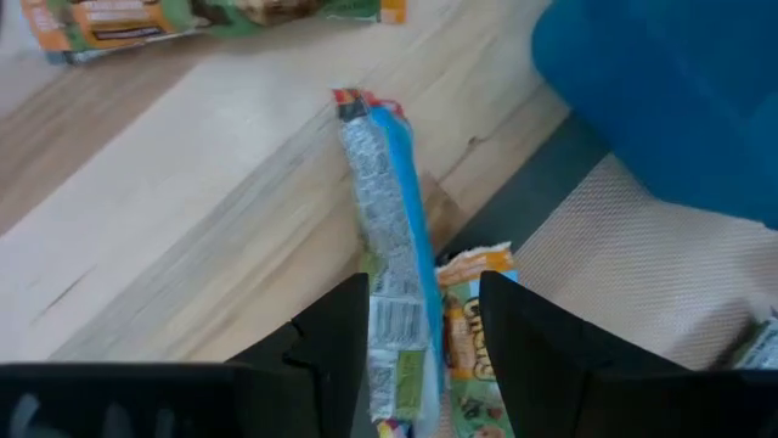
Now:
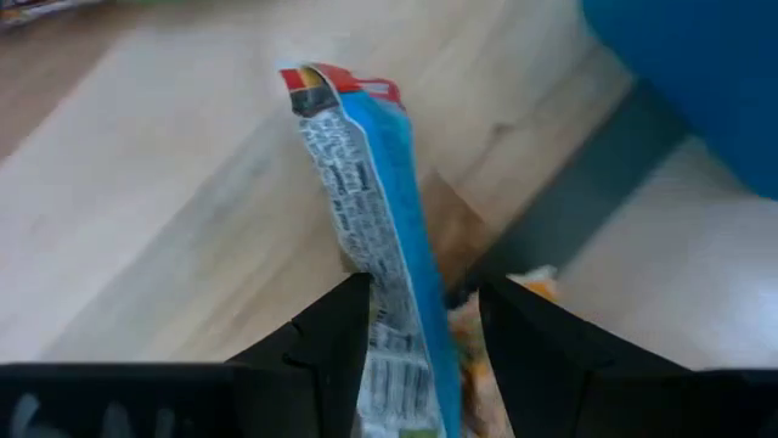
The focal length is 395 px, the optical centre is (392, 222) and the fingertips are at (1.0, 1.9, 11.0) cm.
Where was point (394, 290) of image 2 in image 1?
[397, 246]
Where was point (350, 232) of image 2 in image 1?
[369, 203]
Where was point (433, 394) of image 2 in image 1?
[424, 327]
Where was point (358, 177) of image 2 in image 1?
[377, 164]
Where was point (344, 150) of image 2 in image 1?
[370, 145]
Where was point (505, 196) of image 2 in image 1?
[474, 189]
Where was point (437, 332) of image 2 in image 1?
[429, 286]
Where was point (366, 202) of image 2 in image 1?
[383, 181]
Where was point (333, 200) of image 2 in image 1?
[358, 179]
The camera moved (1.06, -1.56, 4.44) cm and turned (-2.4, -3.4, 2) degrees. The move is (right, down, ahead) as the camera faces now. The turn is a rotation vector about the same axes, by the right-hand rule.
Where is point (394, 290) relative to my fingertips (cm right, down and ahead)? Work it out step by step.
Same point in image 1: (397, 246)
Lens distortion: small
With the camera's turn undone = (397, 246) rotated by (2.4, 3.4, -2) degrees = (421, 229)
Disparity in y = 229 - 290 = -61 px
Pixels from centre = 229 - 222 = 7 px
Depth = (focal length * move down - pixels from centre * move ahead) / disparity = (395 * (-1.56) - 7 * 4.44) / (-61) = (-616.2 - 31.08) / (-61) = -647.28 / (-61) = 10.6 cm
Right of the camera = (x - centre x) * depth / focal length = (394 - 392) * 10.6 / 395 = 0.1 cm
Down from the camera = (y - centre y) * depth / focal length = (290 - 222) * 10.6 / 395 = 1.8 cm
From the fingertips = (right, down, depth) - fingertips = (0.1, 1.8, 10.6) - (1.0, 1.9, 11.0) = (-0.9, -0.1, -0.4) cm
Between the fingers? yes
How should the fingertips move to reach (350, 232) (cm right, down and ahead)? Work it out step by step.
Same point in image 1: (369, 203)
Lens distortion: small
With the camera's turn undone = (369, 203) rotated by (2.4, 3.4, -2) degrees = (391, 187)
Disparity in y = 187 - 232 = -45 px
Pixels from centre = 187 - 222 = -35 px
Depth = (focal length * move down - pixels from centre * move ahead) / disparity = (395 * (-1.56) - (-35) * 4.44) / (-45) = (-616.2 - (-155.4)) / (-45) = -460.8 / (-45) = 10.2 cm
Right of the camera = (x - centre x) * depth / focal length = (350 - 392) * 10.2 / 395 = -1.1 cm
Down from the camera = (y - centre y) * depth / focal length = (232 - 222) * 10.2 / 395 = 0.3 cm
From the fingertips = (right, down, depth) - fingertips = (-1.1, 0.3, 10.2) - (1.0, 1.9, 11.0) = (-2.1, -1.6, -0.8) cm
Between the fingers? no
